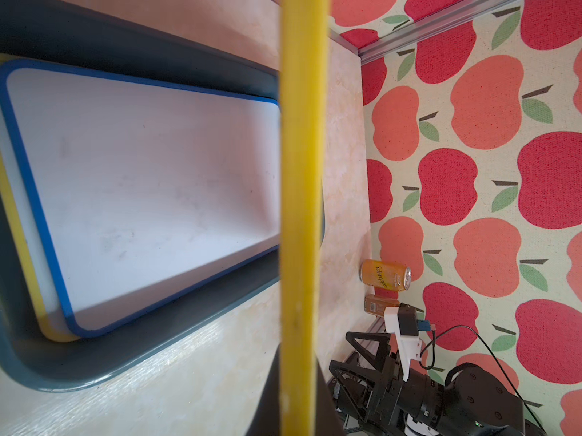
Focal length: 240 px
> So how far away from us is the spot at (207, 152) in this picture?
29.3 centimetres.
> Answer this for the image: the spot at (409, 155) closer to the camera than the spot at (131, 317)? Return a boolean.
False
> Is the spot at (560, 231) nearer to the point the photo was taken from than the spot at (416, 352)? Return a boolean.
False
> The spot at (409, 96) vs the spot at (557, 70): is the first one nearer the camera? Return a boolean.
False
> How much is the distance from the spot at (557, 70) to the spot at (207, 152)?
67.4 centimetres.
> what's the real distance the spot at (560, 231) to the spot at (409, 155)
34.5 centimetres.
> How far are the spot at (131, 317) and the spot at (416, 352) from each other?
36.8 centimetres.
